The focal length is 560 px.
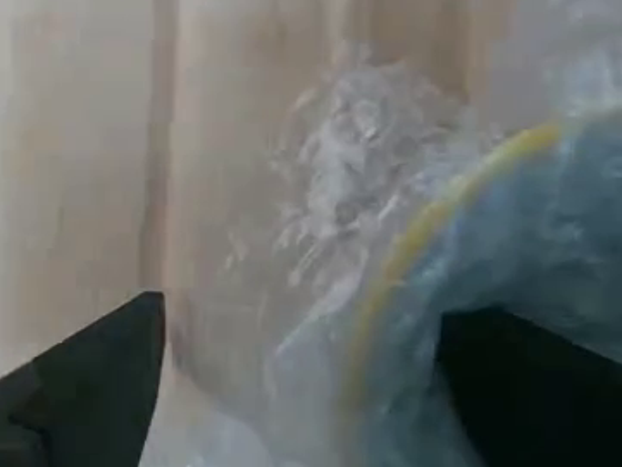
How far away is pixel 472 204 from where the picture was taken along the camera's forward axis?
9.7 centimetres

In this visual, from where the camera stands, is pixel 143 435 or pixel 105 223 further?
pixel 105 223

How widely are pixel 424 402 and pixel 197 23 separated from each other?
11.8cm

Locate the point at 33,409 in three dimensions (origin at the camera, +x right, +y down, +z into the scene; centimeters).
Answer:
(-3.0, 1.9, 5.9)

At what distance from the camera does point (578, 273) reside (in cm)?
10.4

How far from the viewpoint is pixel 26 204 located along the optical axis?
148 millimetres

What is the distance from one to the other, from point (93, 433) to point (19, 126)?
0.110m

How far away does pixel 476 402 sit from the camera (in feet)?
0.309

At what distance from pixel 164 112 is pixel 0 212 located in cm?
5.4

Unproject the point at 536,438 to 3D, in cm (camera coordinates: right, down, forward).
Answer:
(3.0, 2.7, 8.0)

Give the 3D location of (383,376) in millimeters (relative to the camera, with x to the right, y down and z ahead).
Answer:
(12, 25, 100)

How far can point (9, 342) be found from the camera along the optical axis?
0.148 metres

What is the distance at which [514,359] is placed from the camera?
84mm

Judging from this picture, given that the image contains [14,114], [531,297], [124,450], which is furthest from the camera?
[14,114]

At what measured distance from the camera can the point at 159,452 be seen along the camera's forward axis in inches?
5.59

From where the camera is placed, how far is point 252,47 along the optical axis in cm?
15.6

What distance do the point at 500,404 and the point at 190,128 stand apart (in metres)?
0.107

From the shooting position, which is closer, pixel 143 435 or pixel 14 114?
pixel 143 435

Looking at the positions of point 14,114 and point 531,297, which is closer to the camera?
point 531,297

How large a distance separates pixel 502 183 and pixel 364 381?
0.041 meters

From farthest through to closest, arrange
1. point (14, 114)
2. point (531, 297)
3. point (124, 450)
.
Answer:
point (14, 114)
point (531, 297)
point (124, 450)

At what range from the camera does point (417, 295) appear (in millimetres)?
100
